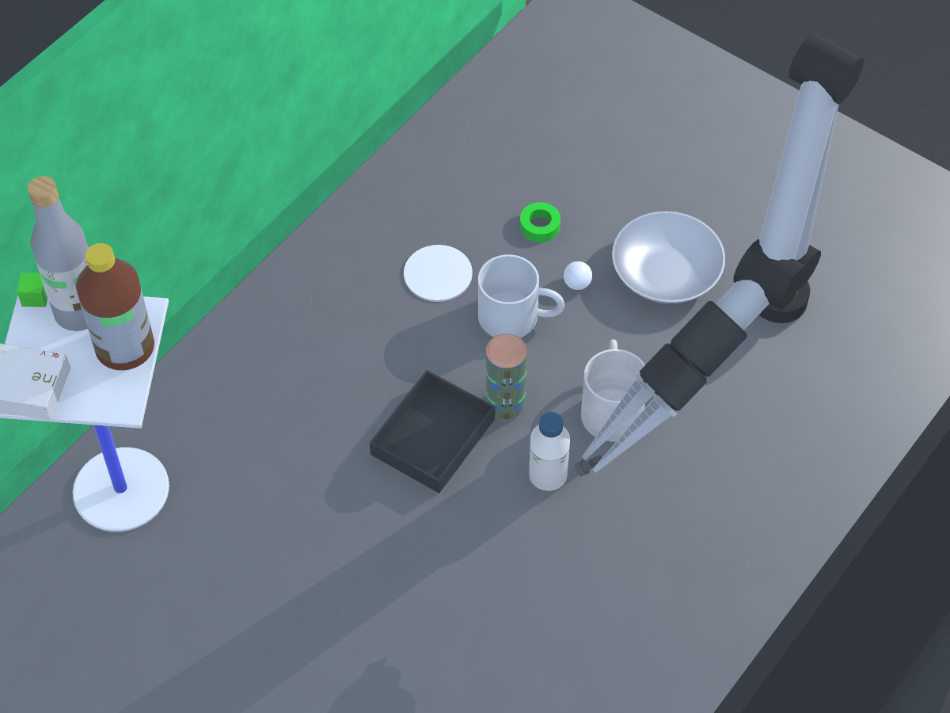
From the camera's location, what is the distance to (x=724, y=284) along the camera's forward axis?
264.5 cm

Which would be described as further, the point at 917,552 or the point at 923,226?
the point at 923,226

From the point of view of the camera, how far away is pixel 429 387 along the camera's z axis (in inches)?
100.22

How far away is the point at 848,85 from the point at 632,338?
1.743ft

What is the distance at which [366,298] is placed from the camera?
2632mm

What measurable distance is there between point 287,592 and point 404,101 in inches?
36.38

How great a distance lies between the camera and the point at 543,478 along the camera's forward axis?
95.86 inches

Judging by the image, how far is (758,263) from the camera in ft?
7.28

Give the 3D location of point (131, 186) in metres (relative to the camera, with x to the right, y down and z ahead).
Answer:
(-0.447, -0.221, 2.456)

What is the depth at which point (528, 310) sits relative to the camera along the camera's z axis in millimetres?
2551

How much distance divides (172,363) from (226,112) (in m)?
0.35

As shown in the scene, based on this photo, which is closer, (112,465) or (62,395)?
(62,395)

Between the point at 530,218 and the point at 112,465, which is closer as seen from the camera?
the point at 112,465

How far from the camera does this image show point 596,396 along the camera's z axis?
2428 mm

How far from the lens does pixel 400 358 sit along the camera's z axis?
257.6 centimetres

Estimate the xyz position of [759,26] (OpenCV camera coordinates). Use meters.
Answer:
(0.600, -0.695, 3.978)

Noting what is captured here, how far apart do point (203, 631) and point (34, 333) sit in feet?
1.42
